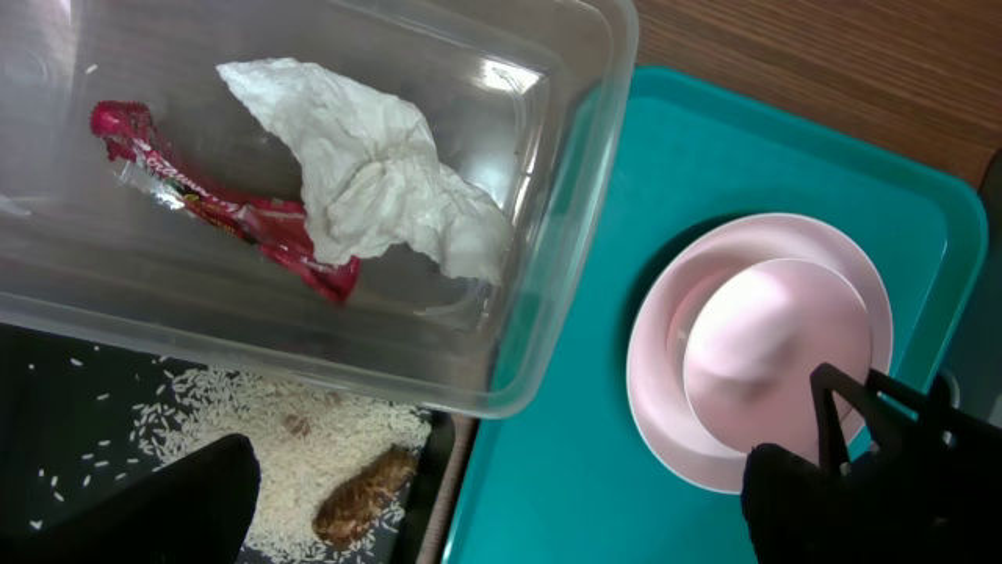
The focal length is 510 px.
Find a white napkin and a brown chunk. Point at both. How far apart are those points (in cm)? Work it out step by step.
White napkin: at (387, 198), depth ≈ 26.6 cm
Brown chunk: at (353, 506), depth ≈ 30.1 cm
Gap across the image ≈ 18.0 cm
Depth gap = 30.1 − 26.6 = 3.5 cm
Total distance = √(gap across the image² + depth gap²) = √(18.0² + 3.5²) = 18.3 cm
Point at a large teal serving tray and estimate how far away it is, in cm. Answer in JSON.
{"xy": [572, 498], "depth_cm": 34.6}
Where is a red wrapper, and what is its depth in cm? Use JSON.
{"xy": [266, 220], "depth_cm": 25.5}
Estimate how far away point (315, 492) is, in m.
0.311
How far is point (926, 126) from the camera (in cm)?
34.5
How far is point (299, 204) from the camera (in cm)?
26.8
